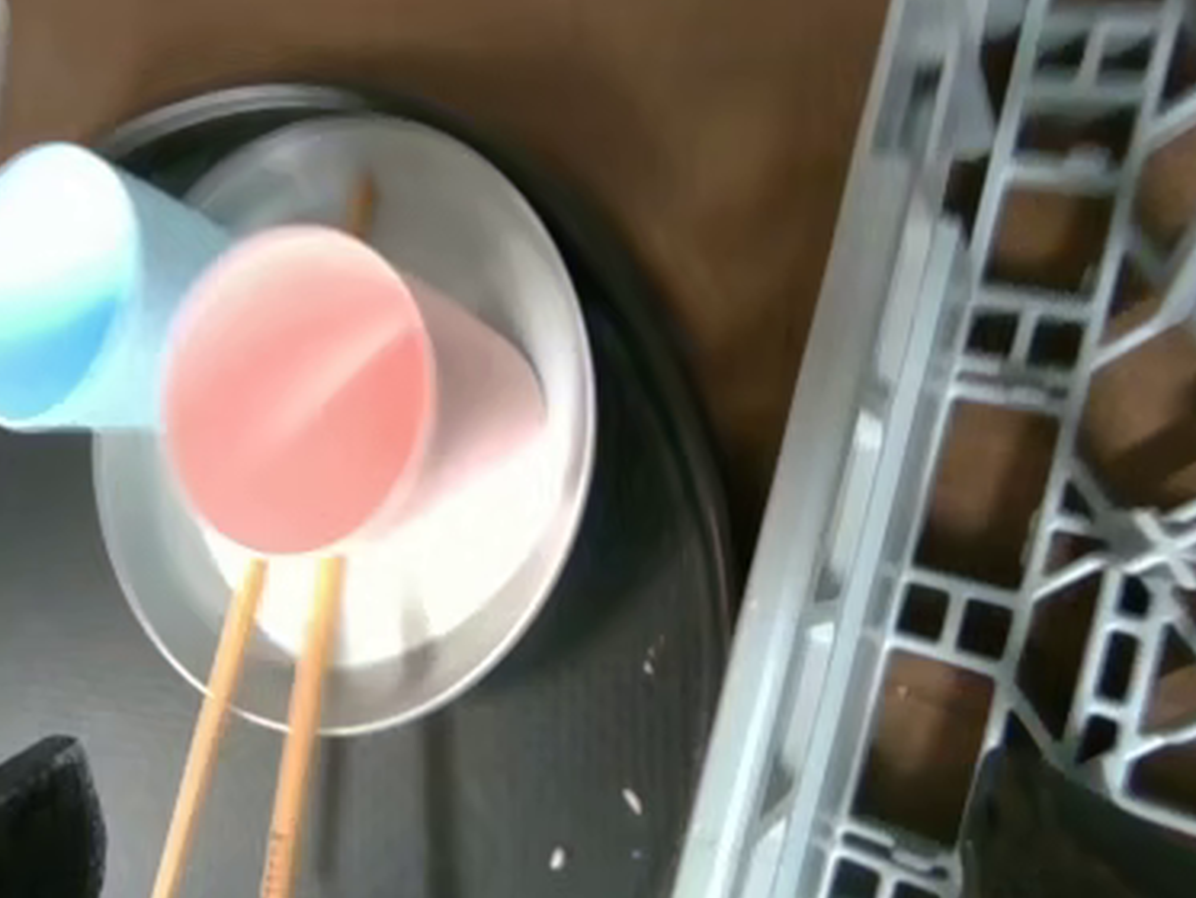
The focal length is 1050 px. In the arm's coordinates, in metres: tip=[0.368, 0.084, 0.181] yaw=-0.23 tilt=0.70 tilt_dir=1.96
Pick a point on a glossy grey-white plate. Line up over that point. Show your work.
Glossy grey-white plate: at (450, 582)
Going straight down, the gripper lands at: (752, 687)
Gap right in the image ≈ -0.114 m
Gap up in the image ≈ 0.013 m
Image right, in the arm's axes = (cos(yaw), sin(yaw)) = (cos(-0.23), sin(-0.23)) = (0.974, -0.228)
Image up, in the arm's axes = (-sin(yaw), cos(yaw)) = (0.228, 0.974)
Move = gap right × image right + gap up × image up = -0.114 × (0.974, -0.228) + 0.013 × (0.228, 0.974) = (-0.108, 0.039) m
Target = tip + move = (0.368, 0.084) + (-0.108, 0.039) = (0.260, 0.123) m
Length of the move = √((-0.108)² + 0.039²) = 0.115 m
Already lined up (within 0.02 m)? 0.115 ≥ 0.02, so no
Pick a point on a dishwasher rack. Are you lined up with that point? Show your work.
Dishwasher rack: at (806, 877)
Going straight down, the gripper lands at: (752, 687)
Gap right in the image ≈ -0.004 m
Gap up in the image ≈ -0.047 m
Image right, in the arm's axes = (cos(yaw), sin(yaw)) = (cos(-0.23), sin(-0.23)) = (0.974, -0.228)
Image up, in the arm's axes = (-sin(yaw), cos(yaw)) = (0.228, 0.974)
Move = gap right × image right + gap up × image up = -0.004 × (0.974, -0.228) + (-0.047) × (0.228, 0.974) = (-0.015, -0.045) m
Target = tip + move = (0.368, 0.084) + (-0.015, -0.045) = (0.353, 0.039) m
Length of the move = √((-0.015)² + (-0.045)²) = 0.047 m
Lined up (within 0.02 m)? 0.047 ≥ 0.02, so no
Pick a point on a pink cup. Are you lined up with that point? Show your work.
Pink cup: at (351, 396)
Going straight down, the gripper lands at: (752, 687)
Gap right in the image ≈ -0.112 m
Gap up in the image ≈ 0.061 m
Image right, in the arm's axes = (cos(yaw), sin(yaw)) = (cos(-0.23), sin(-0.23)) = (0.974, -0.228)
Image up, in the arm's axes = (-sin(yaw), cos(yaw)) = (0.228, 0.974)
Move = gap right × image right + gap up × image up = -0.112 × (0.974, -0.228) + 0.061 × (0.228, 0.974) = (-0.095, 0.085) m
Target = tip + move = (0.368, 0.084) + (-0.095, 0.085) = (0.273, 0.169) m
Length of the move = √((-0.095)² + 0.085²) = 0.127 m
Lined up (within 0.02 m)? 0.127 ≥ 0.02, so no
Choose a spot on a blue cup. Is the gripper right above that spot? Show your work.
Blue cup: at (81, 258)
Going straight down, the gripper lands at: (752, 687)
Gap right in the image ≈ -0.206 m
Gap up in the image ≈ 0.107 m
Image right, in the arm's axes = (cos(yaw), sin(yaw)) = (cos(-0.23), sin(-0.23)) = (0.974, -0.228)
Image up, in the arm's axes = (-sin(yaw), cos(yaw)) = (0.228, 0.974)
Move = gap right × image right + gap up × image up = -0.206 × (0.974, -0.228) + 0.107 × (0.228, 0.974) = (-0.176, 0.151) m
Target = tip + move = (0.368, 0.084) + (-0.176, 0.151) = (0.192, 0.235) m
Length of the move = √((-0.176)² + 0.151²) = 0.232 m
Lined up (within 0.02 m)? 0.232 ≥ 0.02, so no
